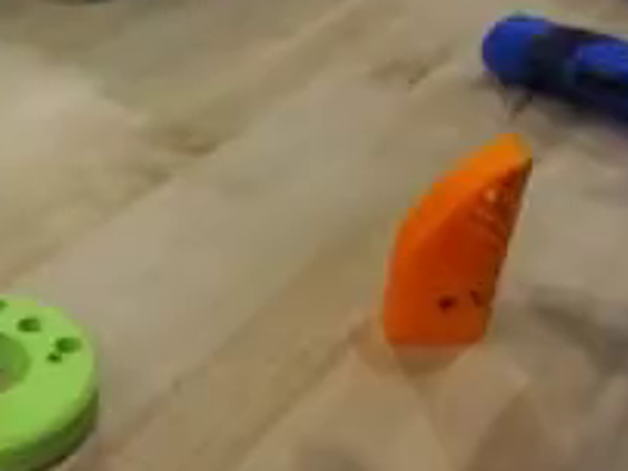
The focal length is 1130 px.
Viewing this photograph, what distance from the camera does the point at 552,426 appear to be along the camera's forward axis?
0.443m

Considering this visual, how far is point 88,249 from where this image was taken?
499 millimetres

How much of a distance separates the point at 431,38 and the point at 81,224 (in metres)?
0.303

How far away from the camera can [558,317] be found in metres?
0.502

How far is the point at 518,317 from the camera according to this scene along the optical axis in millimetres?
498

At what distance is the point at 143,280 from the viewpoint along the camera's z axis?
1.595 feet

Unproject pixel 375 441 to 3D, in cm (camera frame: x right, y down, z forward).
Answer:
(2.2, 7.6, 42.0)

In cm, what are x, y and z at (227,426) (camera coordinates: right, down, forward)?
(-3.2, 7.1, 41.6)

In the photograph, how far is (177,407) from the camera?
42.1 centimetres

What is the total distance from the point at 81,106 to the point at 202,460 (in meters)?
0.274

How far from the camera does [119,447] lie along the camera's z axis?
15.70 inches

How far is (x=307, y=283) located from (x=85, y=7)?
0.312 m

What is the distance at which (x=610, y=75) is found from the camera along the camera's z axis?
0.645 m

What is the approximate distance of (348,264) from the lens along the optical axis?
515 mm

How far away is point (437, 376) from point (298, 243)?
0.102m

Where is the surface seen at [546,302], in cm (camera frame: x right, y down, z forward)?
(10.0, 3.0, 51.2)

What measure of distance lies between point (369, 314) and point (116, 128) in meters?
0.191

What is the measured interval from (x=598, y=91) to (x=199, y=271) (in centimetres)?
27.1

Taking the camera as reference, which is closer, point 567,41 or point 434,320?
point 434,320
